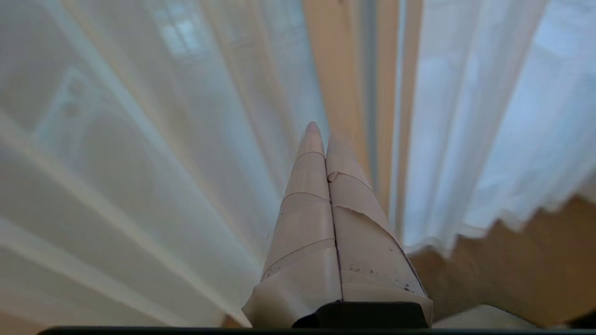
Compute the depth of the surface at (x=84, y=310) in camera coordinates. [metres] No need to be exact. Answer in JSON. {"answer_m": 0.87}
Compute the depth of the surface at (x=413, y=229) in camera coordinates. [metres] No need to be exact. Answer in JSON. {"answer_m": 1.14}
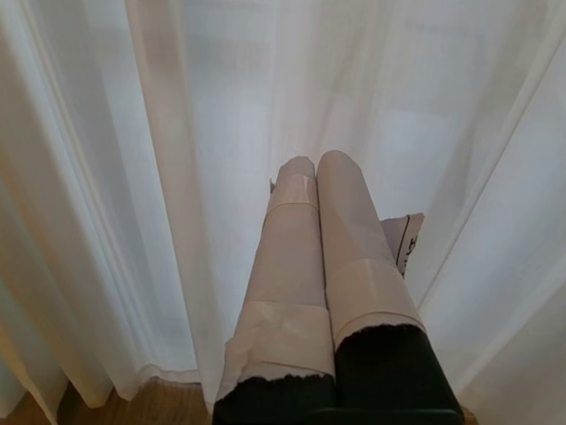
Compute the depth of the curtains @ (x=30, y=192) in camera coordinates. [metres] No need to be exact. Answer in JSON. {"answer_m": 0.61}
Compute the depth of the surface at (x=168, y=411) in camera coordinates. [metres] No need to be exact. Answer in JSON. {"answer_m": 1.09}
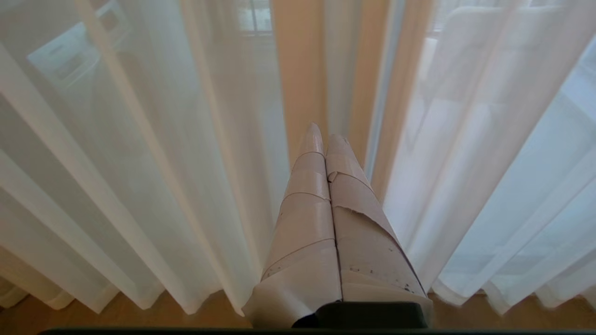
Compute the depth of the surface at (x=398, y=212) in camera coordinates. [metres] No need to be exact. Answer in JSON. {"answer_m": 0.79}
